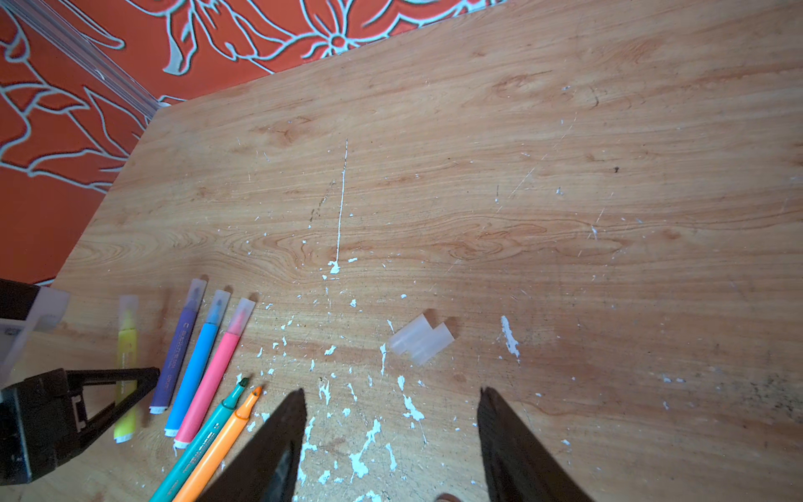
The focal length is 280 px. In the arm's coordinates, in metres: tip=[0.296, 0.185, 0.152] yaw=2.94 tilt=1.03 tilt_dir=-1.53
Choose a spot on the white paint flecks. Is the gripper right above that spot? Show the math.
White paint flecks: at (361, 460)
Going straight down, the gripper lands at: (458, 407)
Gap right in the image ≈ -0.076 m
Gap up in the image ≈ -0.032 m
Image right, in the arm's axes = (cos(yaw), sin(yaw)) = (cos(2.94), sin(2.94)) = (-0.980, 0.200)
Image up, in the arm's axes = (-sin(yaw), cos(yaw)) = (-0.200, -0.980)
Move = gap right × image right + gap up × image up = -0.076 × (-0.980, 0.200) + (-0.032) × (-0.200, -0.980) = (0.081, 0.016) m
Goal = tip + move = (0.296, 0.185) + (0.081, 0.016) = (0.377, 0.201) m
Length of the move = √(0.081² + 0.016²) = 0.083 m
Lined up (within 0.02 m)? 0.083 ≥ 0.02, so no
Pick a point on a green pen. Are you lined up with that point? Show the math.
Green pen: at (204, 438)
Going straight down, the gripper lands at: (458, 407)
Gap right in the image ≈ -0.224 m
Gap up in the image ≈ -0.021 m
Image right, in the arm's axes = (cos(yaw), sin(yaw)) = (cos(2.94), sin(2.94)) = (-0.980, 0.200)
Image up, in the arm's axes = (-sin(yaw), cos(yaw)) = (-0.200, -0.980)
Move = gap right × image right + gap up × image up = -0.224 × (-0.980, 0.200) + (-0.021) × (-0.200, -0.980) = (0.224, -0.024) m
Goal = tip + move = (0.296, 0.185) + (0.224, -0.024) = (0.520, 0.161) m
Length of the move = √(0.224² + (-0.024)²) = 0.225 m
Lined up (within 0.02 m)? 0.225 ≥ 0.02, so no
